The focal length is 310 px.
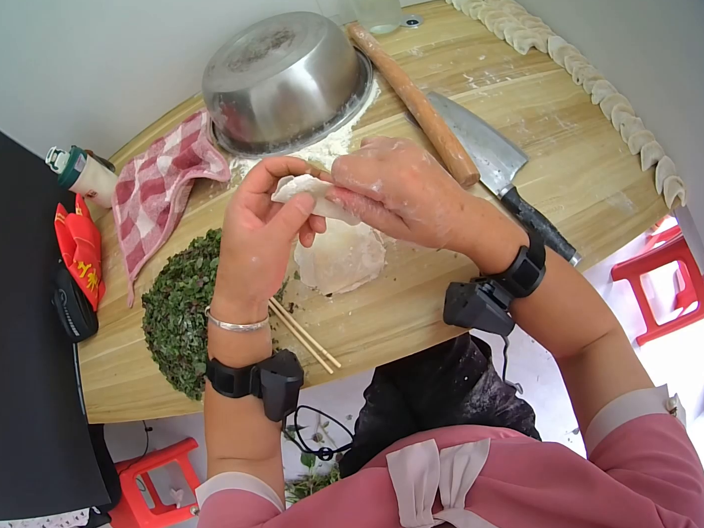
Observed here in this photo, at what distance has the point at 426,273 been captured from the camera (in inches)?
12.99

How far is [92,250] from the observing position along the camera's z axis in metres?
0.388

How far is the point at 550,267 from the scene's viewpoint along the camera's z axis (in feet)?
0.753

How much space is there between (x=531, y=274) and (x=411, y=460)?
213 mm

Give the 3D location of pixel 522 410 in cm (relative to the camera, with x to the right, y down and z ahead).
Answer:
(28.2, 23.6, 40.3)

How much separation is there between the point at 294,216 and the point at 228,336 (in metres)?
0.125

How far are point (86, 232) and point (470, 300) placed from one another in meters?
0.579

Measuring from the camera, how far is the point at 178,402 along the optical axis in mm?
349

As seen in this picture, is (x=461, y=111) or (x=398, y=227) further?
(x=461, y=111)

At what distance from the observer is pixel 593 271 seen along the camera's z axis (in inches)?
34.81

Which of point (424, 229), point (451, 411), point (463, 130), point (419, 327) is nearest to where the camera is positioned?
point (424, 229)

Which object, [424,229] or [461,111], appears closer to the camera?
[424,229]

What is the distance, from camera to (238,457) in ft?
0.863

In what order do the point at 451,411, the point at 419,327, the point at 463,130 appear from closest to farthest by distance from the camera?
the point at 419,327 < the point at 463,130 < the point at 451,411

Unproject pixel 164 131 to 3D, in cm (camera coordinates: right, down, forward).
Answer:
(-38.7, -27.9, 50.9)

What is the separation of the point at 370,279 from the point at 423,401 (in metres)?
0.230

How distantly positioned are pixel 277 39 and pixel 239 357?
430 millimetres

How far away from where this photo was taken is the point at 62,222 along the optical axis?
35.1 centimetres

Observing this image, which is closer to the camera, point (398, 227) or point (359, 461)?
point (398, 227)

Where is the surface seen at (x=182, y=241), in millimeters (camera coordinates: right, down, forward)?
(-262, -34, 423)

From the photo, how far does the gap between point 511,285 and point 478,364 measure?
244 mm

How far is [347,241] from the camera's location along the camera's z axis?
1.154 feet

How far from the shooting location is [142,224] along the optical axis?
1.426 feet
